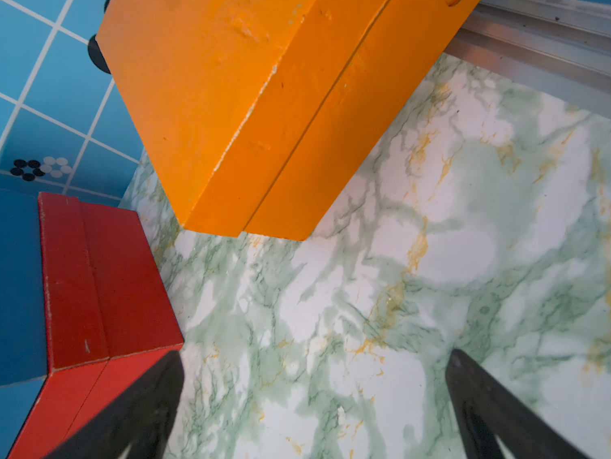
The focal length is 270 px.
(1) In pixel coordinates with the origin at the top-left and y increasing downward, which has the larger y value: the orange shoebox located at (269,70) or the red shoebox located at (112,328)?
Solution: the red shoebox
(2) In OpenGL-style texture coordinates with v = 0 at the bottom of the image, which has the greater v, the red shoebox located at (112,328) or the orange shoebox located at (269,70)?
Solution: the orange shoebox
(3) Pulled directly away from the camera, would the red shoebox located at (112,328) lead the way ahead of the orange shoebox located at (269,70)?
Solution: yes
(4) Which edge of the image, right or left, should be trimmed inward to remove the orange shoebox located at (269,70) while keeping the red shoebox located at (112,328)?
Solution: right
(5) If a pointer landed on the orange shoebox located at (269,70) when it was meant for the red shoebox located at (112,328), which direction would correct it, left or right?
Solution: left
